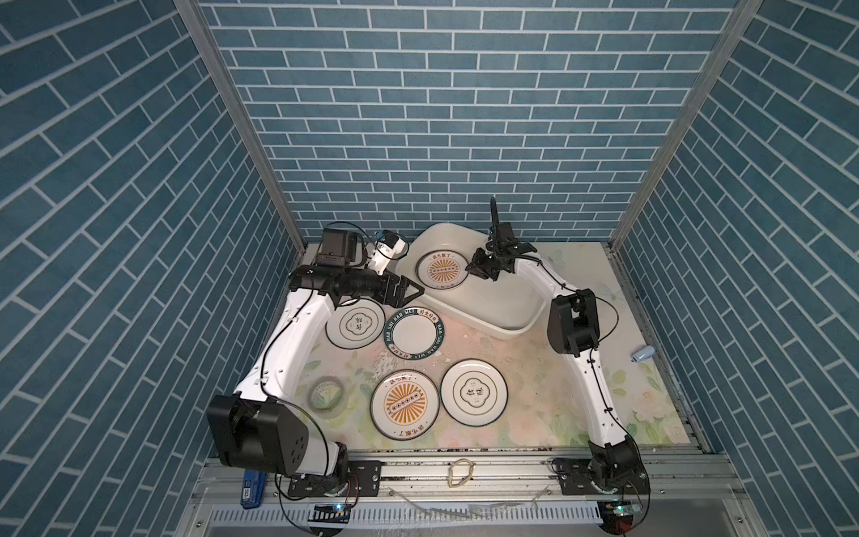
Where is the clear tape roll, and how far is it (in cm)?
(327, 396), 87.7 cm
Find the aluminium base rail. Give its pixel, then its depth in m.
(695, 477), 0.776 m
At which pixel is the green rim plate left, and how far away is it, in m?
(412, 333), 0.995 m
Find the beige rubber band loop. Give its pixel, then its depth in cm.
(462, 459), 80.0 cm
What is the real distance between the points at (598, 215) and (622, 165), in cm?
20.0
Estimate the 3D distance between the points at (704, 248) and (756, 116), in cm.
30.5
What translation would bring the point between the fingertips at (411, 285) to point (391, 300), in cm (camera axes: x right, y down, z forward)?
-3.2, 2.8, -8.5
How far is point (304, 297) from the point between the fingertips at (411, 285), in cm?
28.7
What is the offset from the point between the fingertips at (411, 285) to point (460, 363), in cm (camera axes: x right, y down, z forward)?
12.1, 22.2, 14.7
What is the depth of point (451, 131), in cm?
93.6
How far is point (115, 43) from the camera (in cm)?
56.1
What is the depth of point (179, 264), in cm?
69.2
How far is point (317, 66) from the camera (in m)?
0.81
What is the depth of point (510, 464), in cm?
78.8
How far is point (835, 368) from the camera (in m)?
0.57
